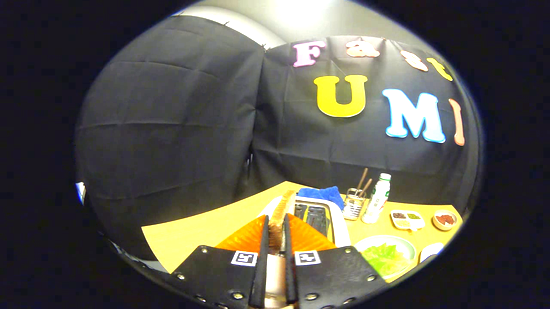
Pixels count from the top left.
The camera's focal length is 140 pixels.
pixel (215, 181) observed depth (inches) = 32
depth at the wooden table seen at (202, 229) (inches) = 11
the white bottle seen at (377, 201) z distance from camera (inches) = 14
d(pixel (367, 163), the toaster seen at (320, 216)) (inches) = 22
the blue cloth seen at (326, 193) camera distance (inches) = 19
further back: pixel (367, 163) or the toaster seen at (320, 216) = pixel (367, 163)
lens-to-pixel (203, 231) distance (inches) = 11
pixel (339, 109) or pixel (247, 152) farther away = pixel (247, 152)
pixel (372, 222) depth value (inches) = 14
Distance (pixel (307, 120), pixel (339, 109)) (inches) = 8
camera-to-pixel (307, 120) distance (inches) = 31
